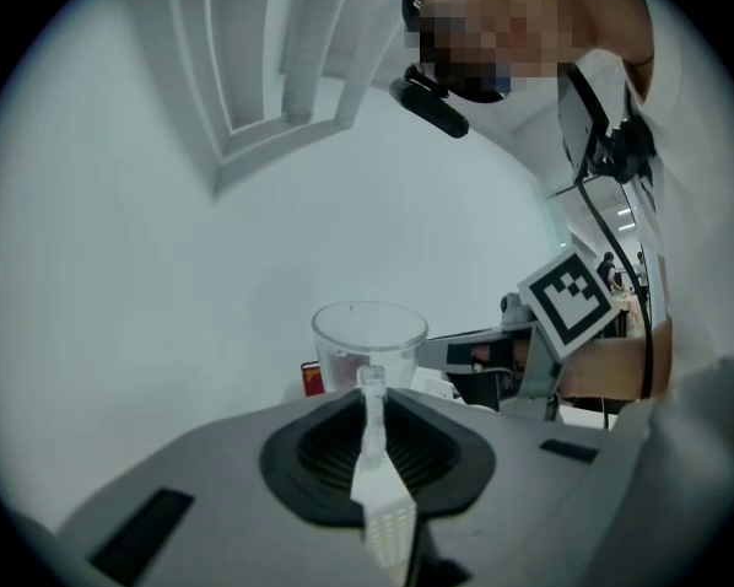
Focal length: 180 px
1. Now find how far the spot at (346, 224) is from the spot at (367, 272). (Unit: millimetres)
Roughly 179 mm.
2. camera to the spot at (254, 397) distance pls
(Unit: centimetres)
47.2 cm or so.
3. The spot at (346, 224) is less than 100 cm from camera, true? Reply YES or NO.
YES.
